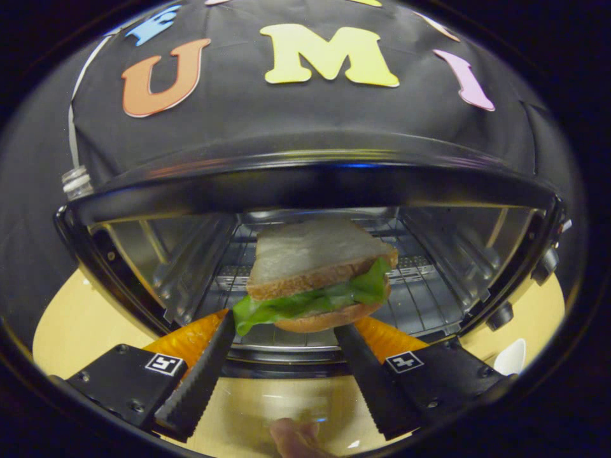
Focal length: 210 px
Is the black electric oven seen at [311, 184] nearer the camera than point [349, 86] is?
Yep

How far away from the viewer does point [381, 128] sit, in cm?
I'd say 44.5 centimetres.

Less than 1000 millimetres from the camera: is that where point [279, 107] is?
Yep

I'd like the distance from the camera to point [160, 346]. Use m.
Somewhere near 0.069 metres.

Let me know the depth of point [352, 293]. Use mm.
About 110 millimetres.

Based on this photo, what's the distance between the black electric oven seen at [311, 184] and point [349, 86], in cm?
It comes to 52.0 centimetres.

